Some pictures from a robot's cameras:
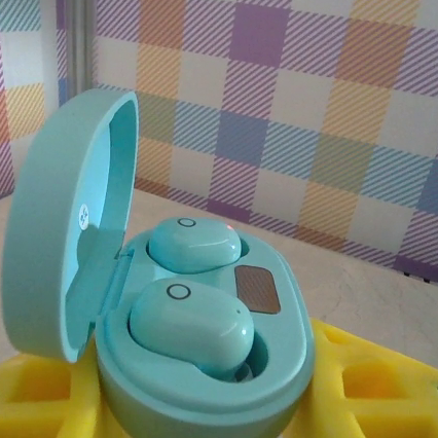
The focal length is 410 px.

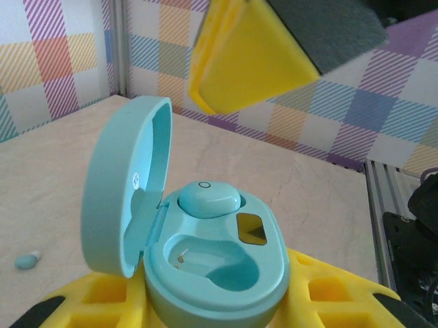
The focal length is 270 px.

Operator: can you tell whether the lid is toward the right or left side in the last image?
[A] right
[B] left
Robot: [B]
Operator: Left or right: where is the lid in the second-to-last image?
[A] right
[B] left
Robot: [B]
